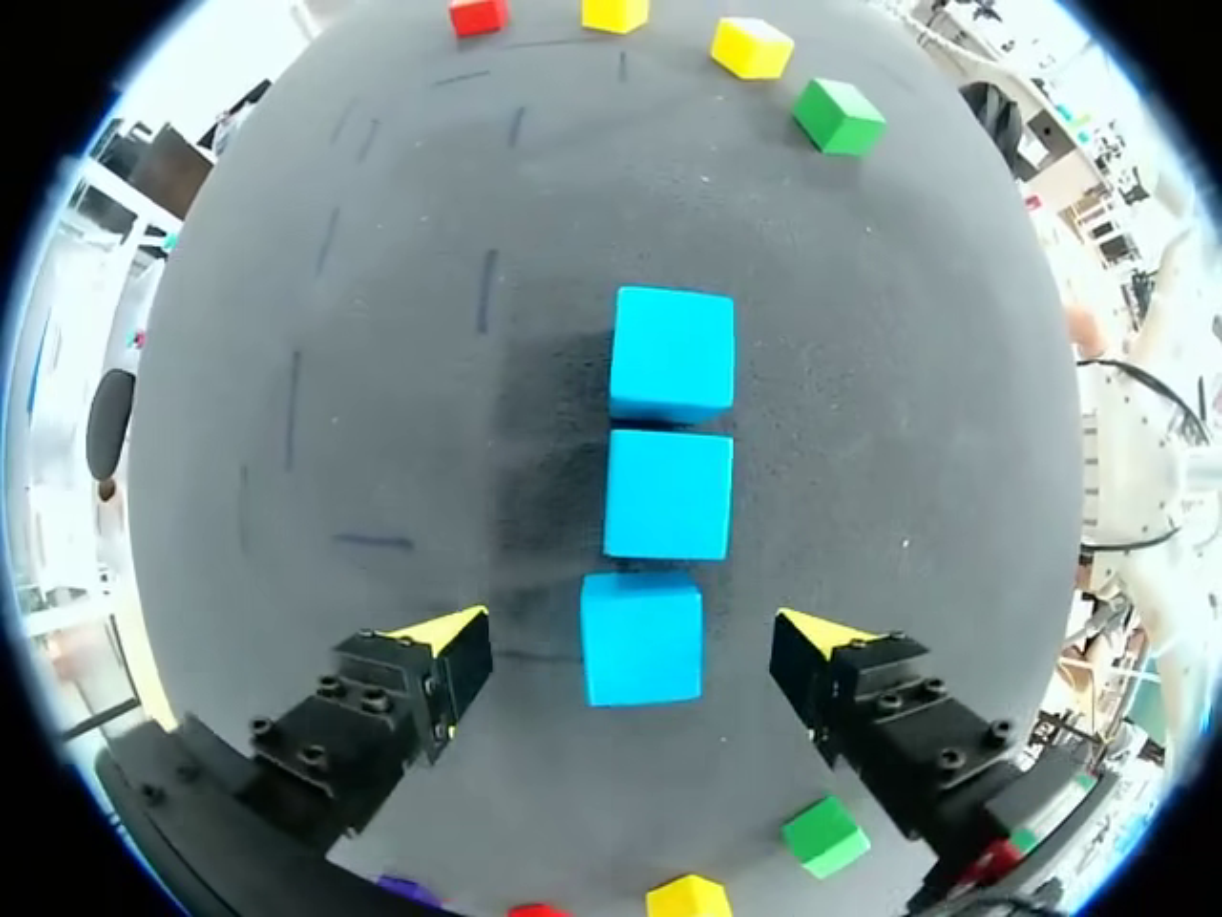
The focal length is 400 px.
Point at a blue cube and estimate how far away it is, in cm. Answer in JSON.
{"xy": [673, 354], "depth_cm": 9.4}
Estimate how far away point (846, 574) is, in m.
0.126
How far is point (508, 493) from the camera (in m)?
0.120
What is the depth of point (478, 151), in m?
0.123
